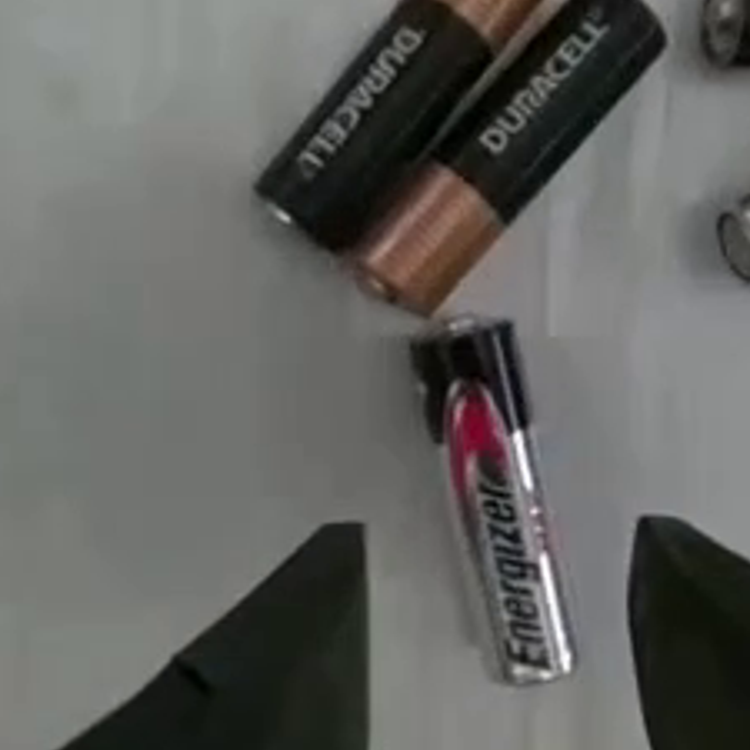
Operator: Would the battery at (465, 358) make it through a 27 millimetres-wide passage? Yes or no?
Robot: Yes.
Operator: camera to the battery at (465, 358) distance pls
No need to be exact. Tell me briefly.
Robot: The battery at (465, 358) appears at a camera distance of 14 centimetres.
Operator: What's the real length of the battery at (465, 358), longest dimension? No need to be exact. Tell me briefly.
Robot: The estimated length of the battery at (465, 358) is 5 centimetres.
